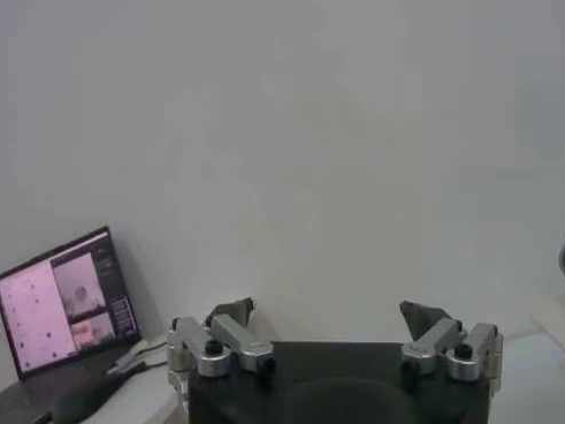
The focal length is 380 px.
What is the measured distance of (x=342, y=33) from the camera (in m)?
0.641

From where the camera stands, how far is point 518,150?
58.0 cm

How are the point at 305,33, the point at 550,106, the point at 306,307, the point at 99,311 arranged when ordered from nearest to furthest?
the point at 550,106, the point at 305,33, the point at 306,307, the point at 99,311

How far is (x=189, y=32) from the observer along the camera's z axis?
2.381 feet

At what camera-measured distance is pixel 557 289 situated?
1.932 feet

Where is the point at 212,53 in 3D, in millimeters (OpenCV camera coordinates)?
(-130, -294, 717)

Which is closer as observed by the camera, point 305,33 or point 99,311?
point 305,33

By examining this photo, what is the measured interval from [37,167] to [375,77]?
2.445ft

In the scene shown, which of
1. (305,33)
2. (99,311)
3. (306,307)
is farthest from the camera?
(99,311)

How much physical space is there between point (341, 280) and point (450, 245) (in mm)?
204

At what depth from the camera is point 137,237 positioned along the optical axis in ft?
2.677

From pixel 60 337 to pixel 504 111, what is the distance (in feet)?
3.249

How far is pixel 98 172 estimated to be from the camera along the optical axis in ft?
2.705

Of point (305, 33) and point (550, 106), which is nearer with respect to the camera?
point (550, 106)

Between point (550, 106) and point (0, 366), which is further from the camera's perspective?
point (0, 366)

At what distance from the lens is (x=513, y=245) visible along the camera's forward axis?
1.971 ft

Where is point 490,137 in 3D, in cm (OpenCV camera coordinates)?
(34.0, -12.1, 59.0)

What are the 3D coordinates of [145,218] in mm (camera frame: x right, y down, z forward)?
(-280, 13, 804)

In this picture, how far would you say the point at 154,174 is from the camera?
78.5 cm

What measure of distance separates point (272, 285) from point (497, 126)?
19.20 inches

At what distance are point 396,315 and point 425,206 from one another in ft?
0.668

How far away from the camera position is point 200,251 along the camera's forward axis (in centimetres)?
77.6

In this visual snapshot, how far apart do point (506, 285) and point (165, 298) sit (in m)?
0.661
